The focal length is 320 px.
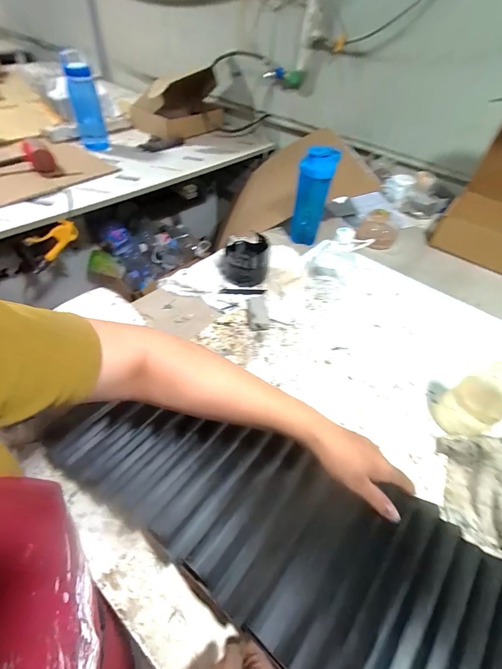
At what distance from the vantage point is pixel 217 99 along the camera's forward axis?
1659mm

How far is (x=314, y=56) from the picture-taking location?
1.11 metres

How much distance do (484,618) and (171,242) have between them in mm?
1434

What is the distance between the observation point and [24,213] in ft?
3.17

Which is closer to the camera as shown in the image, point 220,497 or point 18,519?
point 18,519

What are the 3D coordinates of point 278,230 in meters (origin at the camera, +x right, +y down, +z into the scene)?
(0.080, -0.300, 0.906)

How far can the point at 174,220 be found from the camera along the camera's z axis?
1.88m

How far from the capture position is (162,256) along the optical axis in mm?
1454

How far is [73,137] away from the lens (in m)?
1.43

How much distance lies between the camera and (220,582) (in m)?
0.32

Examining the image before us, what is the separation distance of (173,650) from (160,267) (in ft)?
4.50

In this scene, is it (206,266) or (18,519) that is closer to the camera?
(18,519)

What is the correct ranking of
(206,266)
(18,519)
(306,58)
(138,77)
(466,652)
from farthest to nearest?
(138,77) > (306,58) > (206,266) > (466,652) > (18,519)

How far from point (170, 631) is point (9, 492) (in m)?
0.26

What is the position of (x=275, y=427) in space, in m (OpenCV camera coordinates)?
(0.025, 0.097, 0.328)

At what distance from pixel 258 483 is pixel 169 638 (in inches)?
6.76

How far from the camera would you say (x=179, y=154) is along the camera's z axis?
134.8 cm

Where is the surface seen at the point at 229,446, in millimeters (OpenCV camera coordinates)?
(-28, 143, 401)

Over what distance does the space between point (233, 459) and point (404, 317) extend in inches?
20.03

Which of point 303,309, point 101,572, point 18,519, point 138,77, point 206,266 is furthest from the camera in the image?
point 138,77

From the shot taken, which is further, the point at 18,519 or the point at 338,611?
the point at 338,611

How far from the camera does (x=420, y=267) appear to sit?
787mm

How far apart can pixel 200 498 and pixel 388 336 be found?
486 millimetres
